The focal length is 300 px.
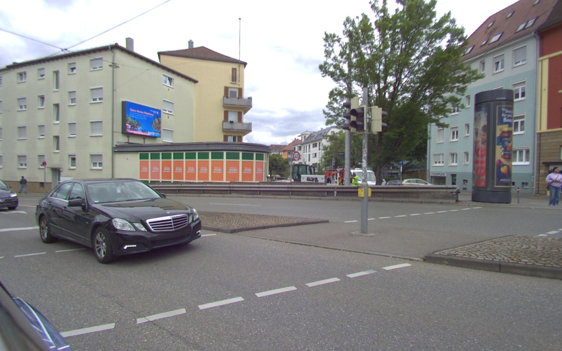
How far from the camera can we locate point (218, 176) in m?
21.8

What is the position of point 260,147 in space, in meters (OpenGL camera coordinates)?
(-1.59, 2.09, -22.77)

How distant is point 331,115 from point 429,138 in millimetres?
5845

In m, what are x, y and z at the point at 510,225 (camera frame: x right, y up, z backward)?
(6.18, -1.31, -8.16)

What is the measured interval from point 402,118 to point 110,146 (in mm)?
23528

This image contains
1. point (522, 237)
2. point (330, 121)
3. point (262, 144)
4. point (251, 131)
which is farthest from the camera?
point (251, 131)

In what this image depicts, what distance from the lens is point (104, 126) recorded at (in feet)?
85.1

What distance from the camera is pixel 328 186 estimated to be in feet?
52.9

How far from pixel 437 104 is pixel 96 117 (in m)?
26.8

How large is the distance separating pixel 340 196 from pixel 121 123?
20642 mm

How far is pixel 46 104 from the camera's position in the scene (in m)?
28.8

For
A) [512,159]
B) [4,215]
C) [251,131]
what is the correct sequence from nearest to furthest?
[4,215]
[512,159]
[251,131]

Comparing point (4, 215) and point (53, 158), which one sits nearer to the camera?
point (4, 215)

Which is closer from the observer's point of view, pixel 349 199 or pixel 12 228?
pixel 12 228

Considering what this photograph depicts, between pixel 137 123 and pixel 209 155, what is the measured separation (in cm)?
976

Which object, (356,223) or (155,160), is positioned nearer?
(356,223)

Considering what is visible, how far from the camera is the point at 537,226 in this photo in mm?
8114

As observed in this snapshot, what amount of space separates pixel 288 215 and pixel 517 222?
6.83m

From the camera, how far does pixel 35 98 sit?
96.4ft

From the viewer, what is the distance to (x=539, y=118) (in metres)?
27.9

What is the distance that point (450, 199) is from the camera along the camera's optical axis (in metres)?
13.5

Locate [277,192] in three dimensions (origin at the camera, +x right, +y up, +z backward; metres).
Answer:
(-0.22, -1.01, -17.57)

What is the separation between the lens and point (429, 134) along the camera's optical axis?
1658 cm
